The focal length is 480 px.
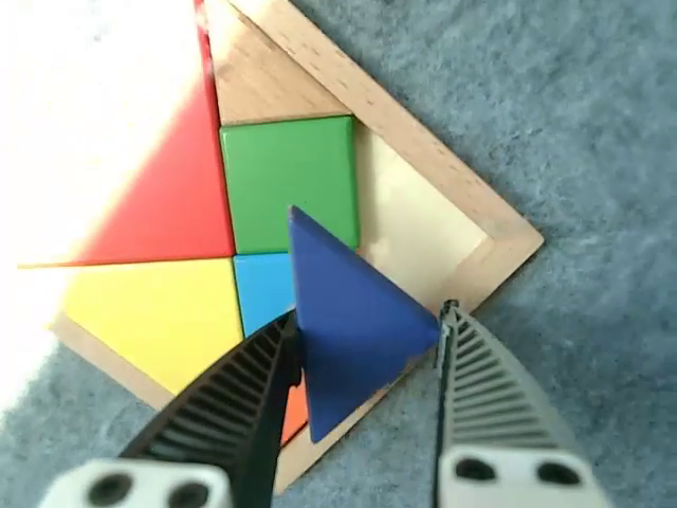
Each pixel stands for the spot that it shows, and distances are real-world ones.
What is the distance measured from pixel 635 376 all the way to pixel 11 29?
211 millimetres

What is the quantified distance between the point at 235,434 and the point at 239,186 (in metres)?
0.069

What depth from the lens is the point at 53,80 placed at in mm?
138

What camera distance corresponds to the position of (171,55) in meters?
0.125

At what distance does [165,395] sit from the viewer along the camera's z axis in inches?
6.11

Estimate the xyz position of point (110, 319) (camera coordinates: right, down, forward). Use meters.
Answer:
(-0.070, 0.020, 0.148)

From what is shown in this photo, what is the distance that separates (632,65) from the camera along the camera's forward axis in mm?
124

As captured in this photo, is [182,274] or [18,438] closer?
[182,274]

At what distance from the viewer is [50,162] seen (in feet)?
0.477

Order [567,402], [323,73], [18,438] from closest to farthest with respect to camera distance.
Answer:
1. [323,73]
2. [567,402]
3. [18,438]

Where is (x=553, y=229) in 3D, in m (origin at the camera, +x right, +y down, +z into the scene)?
(0.062, -0.007, 0.137)

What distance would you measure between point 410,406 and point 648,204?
93mm

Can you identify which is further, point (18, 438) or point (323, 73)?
point (18, 438)

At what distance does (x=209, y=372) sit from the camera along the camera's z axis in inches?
3.98

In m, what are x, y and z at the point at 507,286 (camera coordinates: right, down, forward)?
(0.051, 0.010, 0.143)

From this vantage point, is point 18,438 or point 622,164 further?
point 18,438

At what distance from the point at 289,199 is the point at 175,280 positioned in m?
0.043

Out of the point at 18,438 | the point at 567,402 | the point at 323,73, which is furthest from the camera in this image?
the point at 18,438

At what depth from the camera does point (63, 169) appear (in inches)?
5.72

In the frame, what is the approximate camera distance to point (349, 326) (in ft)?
0.396

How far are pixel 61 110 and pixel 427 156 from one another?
0.107m

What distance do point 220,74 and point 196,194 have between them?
33 mm

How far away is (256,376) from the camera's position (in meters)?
0.103
